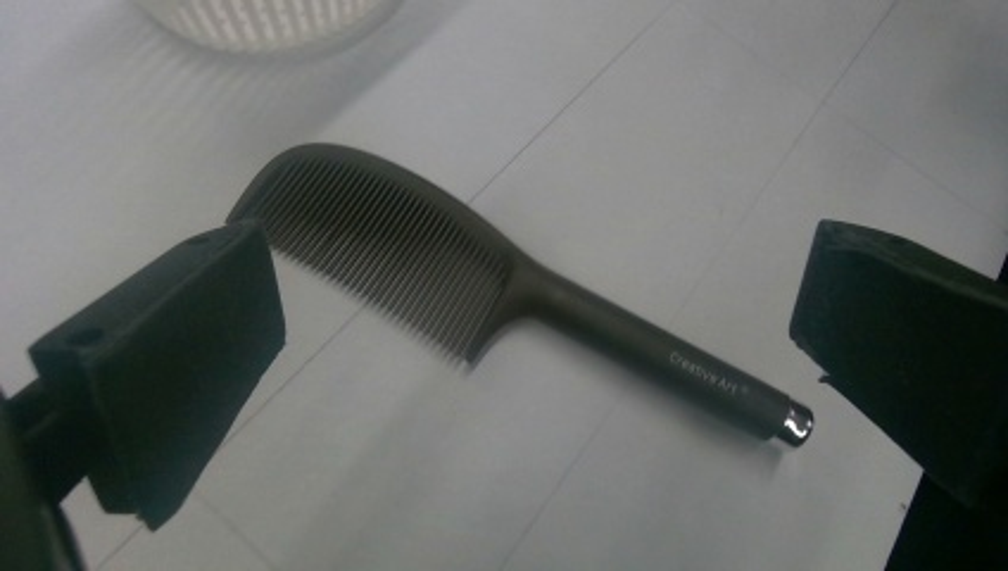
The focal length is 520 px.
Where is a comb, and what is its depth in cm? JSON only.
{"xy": [355, 217], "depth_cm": 19.4}
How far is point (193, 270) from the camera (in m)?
0.068
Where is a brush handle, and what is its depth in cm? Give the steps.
Location: (586, 315)
Edge pixels: (536, 291), (807, 434)
Apparent span = √((807 - 536)² + (434 - 291)²) = 306 px
Actual span ≈ 10.3 cm
Distance = focal length × actual span / apparent span = 520 × 10.3 / 306 = 17.5 cm
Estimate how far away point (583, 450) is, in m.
0.179
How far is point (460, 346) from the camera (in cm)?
18.5
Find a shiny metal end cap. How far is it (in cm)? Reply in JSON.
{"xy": [795, 431], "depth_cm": 17.2}
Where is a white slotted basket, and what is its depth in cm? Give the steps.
Location: (246, 27)
Edge pixels: (165, 26), (376, 26)
Apparent span = 376 - 165 = 211 px
Actual span ≈ 8.3 cm
Distance = focal length × actual span / apparent span = 520 × 8.3 / 211 = 20.5 cm
